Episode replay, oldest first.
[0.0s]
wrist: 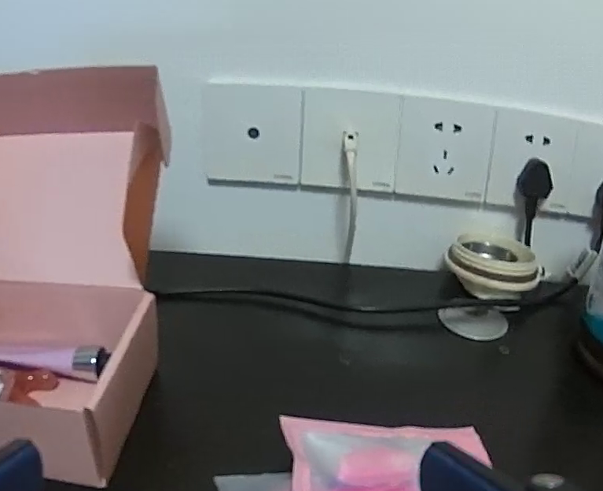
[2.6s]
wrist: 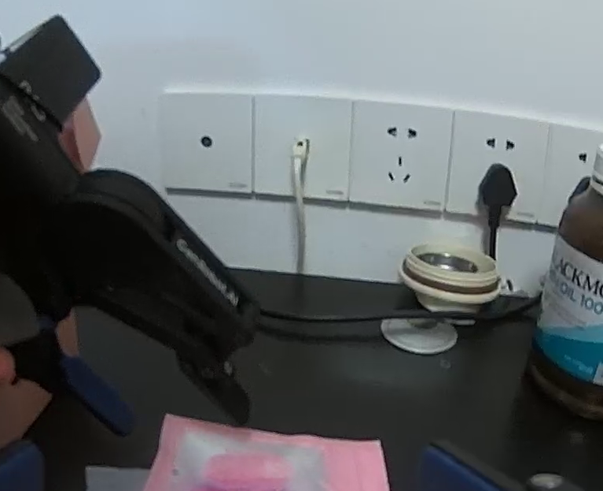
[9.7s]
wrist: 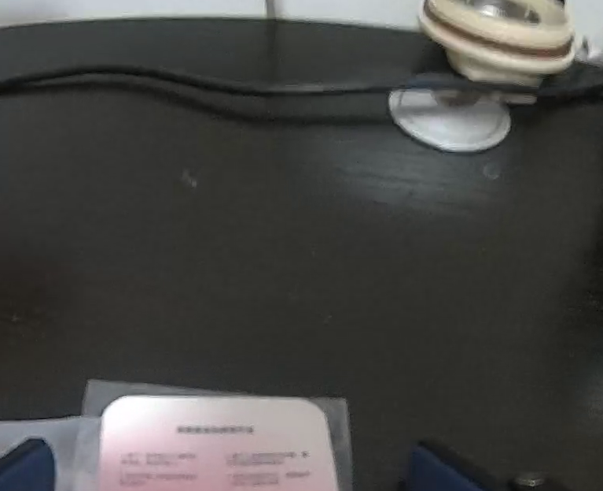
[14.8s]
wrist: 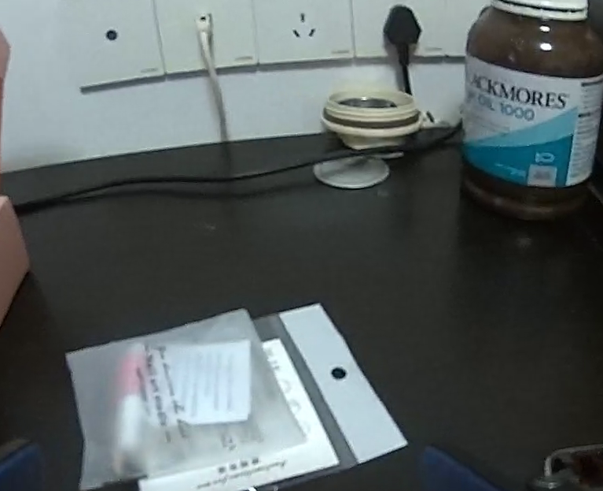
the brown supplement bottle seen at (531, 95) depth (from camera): 0.338 metres
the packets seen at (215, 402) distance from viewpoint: 0.258 metres
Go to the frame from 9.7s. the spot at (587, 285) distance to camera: 0.205 metres
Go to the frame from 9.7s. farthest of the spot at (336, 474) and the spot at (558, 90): The spot at (558, 90)
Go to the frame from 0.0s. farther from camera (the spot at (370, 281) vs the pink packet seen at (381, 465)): The spot at (370, 281)
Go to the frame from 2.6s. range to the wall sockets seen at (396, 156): 0.493 metres
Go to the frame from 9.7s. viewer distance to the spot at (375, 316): 0.196 metres
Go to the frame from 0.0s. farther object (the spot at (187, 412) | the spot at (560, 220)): The spot at (560, 220)
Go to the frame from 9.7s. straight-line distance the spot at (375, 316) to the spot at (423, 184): 0.071 metres
